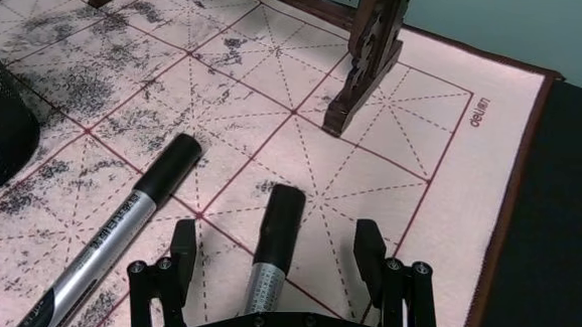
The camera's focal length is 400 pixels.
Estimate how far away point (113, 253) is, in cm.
19.7
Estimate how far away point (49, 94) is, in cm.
28.3
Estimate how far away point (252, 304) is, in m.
0.180
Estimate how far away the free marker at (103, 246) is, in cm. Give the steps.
Real size ≈ 1.6 cm
Endpoints: (93, 238), (118, 259)
Size in the image = √((118 - 93)² + (259 - 238)²) = 33 px
Distance from the camera = focal length × real size / size in the image = 400 × 1.6 / 33 = 19.4 cm
